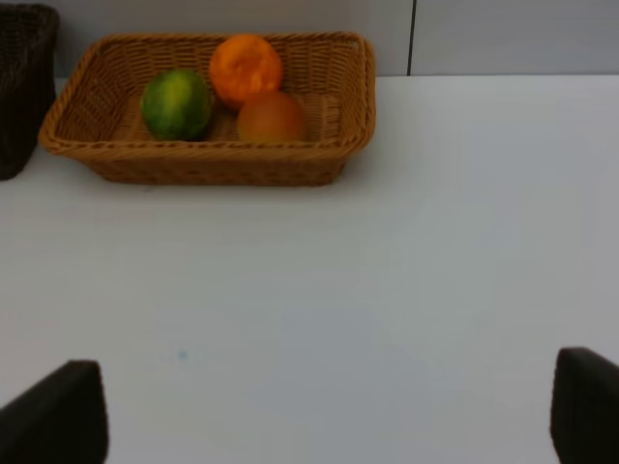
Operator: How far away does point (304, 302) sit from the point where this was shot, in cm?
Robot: About 42.8 cm.
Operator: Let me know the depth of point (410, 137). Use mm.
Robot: That's 551 mm.
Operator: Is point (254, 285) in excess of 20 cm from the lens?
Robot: Yes
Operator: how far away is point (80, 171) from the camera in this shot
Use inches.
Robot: Point (80, 171) sits about 21.6 in away.
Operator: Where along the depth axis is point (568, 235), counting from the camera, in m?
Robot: Roughly 0.455 m.
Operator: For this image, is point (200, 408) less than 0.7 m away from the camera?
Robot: Yes
